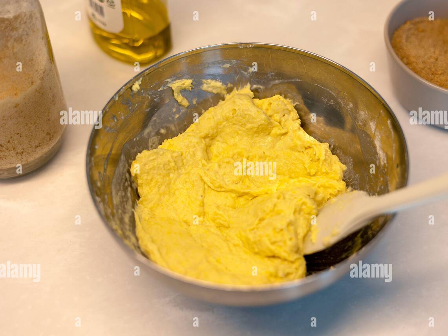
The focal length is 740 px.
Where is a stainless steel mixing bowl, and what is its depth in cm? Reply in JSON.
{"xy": [268, 76], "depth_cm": 65.2}
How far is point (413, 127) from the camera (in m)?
0.688
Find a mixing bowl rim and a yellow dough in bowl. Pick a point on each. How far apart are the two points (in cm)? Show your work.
Mixing bowl rim: at (246, 287), depth ≈ 49.2 cm
Yellow dough in bowl: at (235, 193), depth ≈ 60.7 cm
Difference across the image ≈ 6.3 cm
Depth difference = 60.7 − 49.2 = 11.5 cm
Total distance = √(difference across the image² + depth difference²) = √(6.3² + 11.5²) = 13.1 cm
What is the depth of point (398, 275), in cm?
59.7
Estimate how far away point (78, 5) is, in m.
0.762
